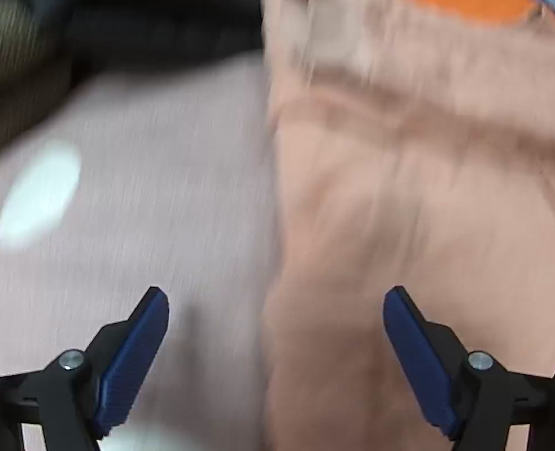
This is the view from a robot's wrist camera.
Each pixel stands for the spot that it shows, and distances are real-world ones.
Please give distance of the spot at pixel (x=424, y=142) from the spot at pixel (x=50, y=207).
about 23.2 cm

At what distance from the camera does the spot at pixel (x=232, y=167) appear?
about 19.3 cm

How far from the camera would you say the spot at pixel (x=205, y=239) is?
about 16.7 cm

What is the distance between the camera and the spot at pixel (x=424, y=142)?
about 20.2 cm

what depth is the spot at pixel (x=110, y=407) at
about 6.7 cm

